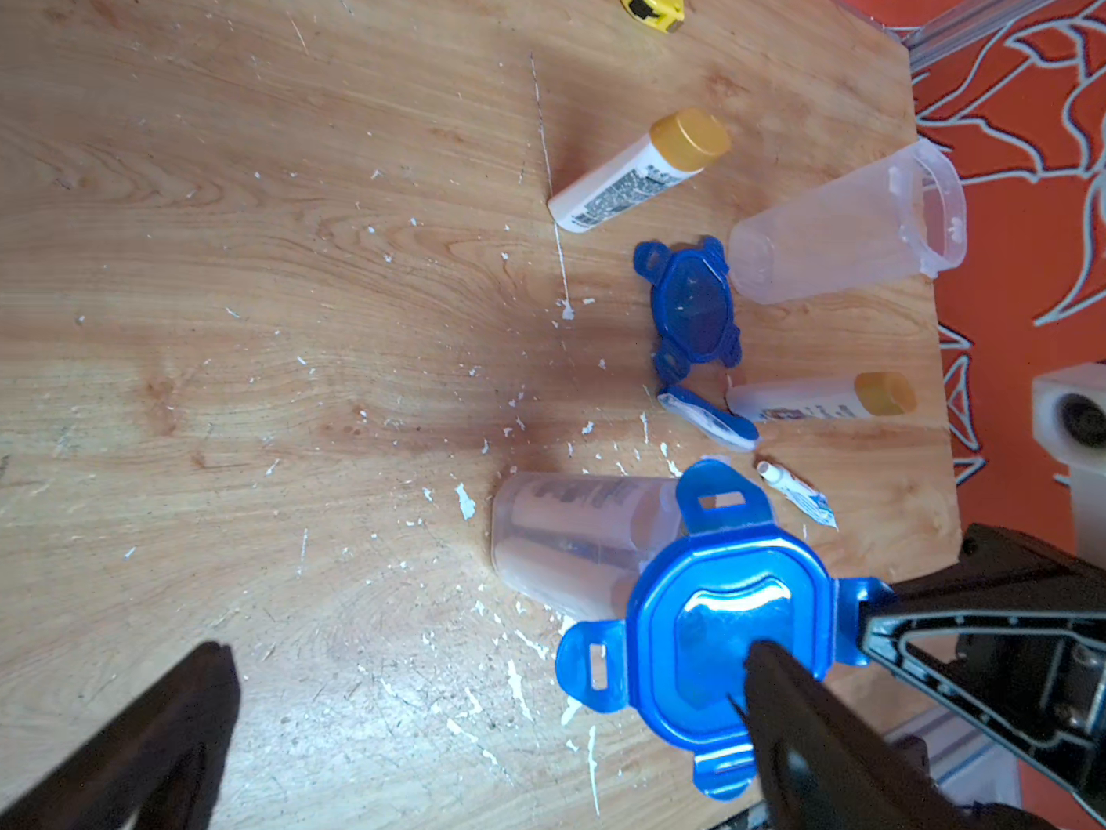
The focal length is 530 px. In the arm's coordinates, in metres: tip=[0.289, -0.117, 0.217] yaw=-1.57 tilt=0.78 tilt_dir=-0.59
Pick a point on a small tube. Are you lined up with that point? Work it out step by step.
Small tube: pixel (686, 140)
Where the gripper would land, going straight down: (298, 532)
Error right in the picture ~ 0.158 m
Error up in the picture ~ 0.183 m
Picture right, in the arm's axes = (cos(yaw), sin(yaw)) = (cos(-1.57), sin(-1.57)) = (0.001, -1.000)
Picture up, in the arm's axes = (-sin(yaw), cos(yaw)) = (1.000, 0.001)
Move = error right * picture right + error up * picture up = 0.158 * (0.001, -1.000) + 0.183 * (1.000, 0.001) = (0.183, -0.158) m
Target = tip + move = (0.289, -0.117) + (0.183, -0.158) = (0.472, -0.275) m
Distance to move = sqrt(0.183**2 + (-0.158)**2) = 0.242 m
Lined up (within 0.02 m)? 0.242 >= 0.02, so no
